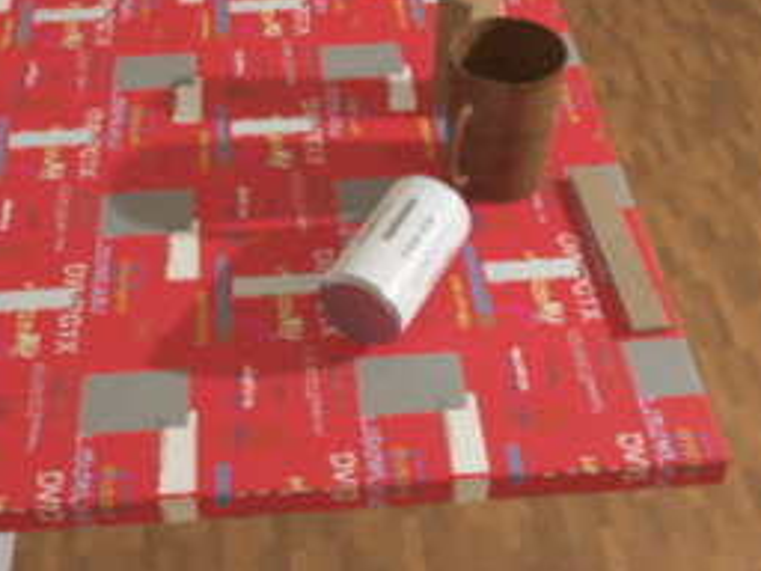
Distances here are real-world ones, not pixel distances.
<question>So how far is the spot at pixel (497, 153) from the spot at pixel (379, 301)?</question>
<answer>7.1 in</answer>
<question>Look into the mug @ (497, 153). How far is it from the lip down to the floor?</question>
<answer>4.7 in</answer>
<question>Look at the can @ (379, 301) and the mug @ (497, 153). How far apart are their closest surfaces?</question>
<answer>0.8 in</answer>
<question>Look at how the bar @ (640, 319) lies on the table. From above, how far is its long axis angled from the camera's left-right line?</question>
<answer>81 deg</answer>
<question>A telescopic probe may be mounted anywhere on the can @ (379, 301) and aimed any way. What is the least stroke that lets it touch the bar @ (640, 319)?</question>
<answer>4.1 in</answer>
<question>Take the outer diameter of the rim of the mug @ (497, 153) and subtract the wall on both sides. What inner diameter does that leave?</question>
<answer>3.4 in</answer>
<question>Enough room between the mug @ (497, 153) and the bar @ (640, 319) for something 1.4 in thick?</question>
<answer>no</answer>
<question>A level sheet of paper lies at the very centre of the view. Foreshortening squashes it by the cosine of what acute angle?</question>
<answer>43 deg</answer>
